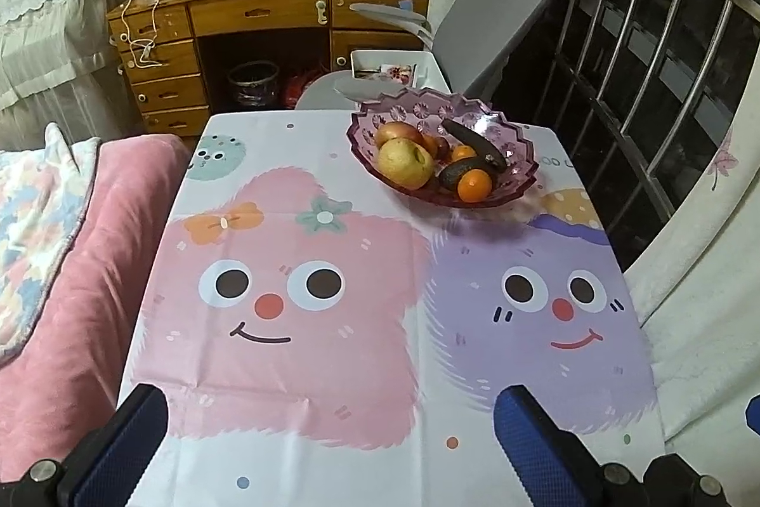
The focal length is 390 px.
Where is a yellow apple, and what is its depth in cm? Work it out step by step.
Pixel: (404, 161)
Edge pixels: (379, 150), (432, 176)
Size in the image = √((432 - 379)² + (176 - 150)²) = 59 px
Real size ≈ 7.3 cm
Distance = focal length · real size / size in the image = 390 · 7.3 / 59 = 48.3 cm
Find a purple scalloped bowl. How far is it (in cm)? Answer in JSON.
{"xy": [425, 106], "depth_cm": 58.0}
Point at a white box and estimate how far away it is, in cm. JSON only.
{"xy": [429, 75], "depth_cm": 100.0}
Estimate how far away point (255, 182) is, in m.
0.560
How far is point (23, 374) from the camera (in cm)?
52.0
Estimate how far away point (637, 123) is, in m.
0.505
